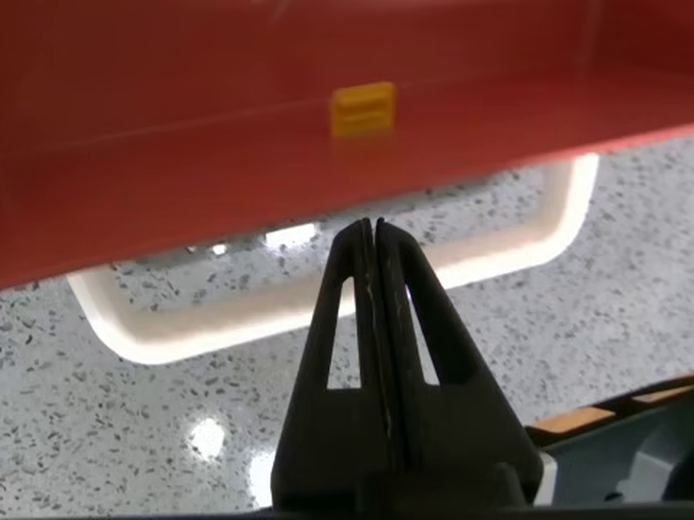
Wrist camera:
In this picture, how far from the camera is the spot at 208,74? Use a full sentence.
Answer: From the lens, the spot at 208,74 is about 12.9 centimetres away.
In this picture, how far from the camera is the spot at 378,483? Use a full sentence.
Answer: From the lens, the spot at 378,483 is about 6.1 centimetres away.
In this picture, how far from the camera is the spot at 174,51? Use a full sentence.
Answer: From the lens, the spot at 174,51 is about 12.4 centimetres away.
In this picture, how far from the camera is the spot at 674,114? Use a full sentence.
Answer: From the lens, the spot at 674,114 is about 11.1 centimetres away.
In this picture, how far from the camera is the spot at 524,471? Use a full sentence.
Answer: From the lens, the spot at 524,471 is about 6.5 centimetres away.
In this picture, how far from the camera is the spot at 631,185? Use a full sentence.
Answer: From the lens, the spot at 631,185 is about 20.6 centimetres away.
